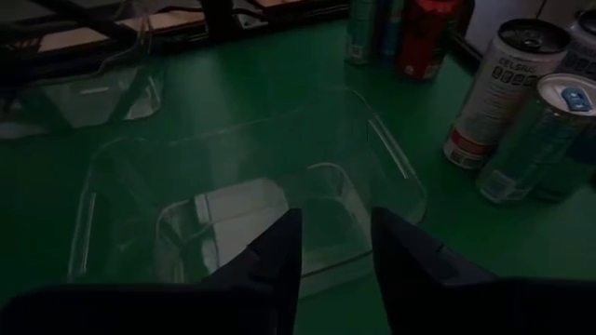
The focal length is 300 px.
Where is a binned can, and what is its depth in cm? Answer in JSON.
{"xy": [526, 52], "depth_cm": 24.6}
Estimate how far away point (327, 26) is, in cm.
59.2
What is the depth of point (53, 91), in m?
0.504
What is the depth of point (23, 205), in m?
0.366
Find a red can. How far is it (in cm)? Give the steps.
Pixel: (431, 14)
Endpoints: (404, 29), (448, 42)
Size in the image = sqrt((448 - 404)^2 + (42 - 29)^2) = 46 px
Actual size ≈ 6.3 cm
Distance = focal length * actual size / size in the image = 300 * 6.3 / 46 = 41.1 cm
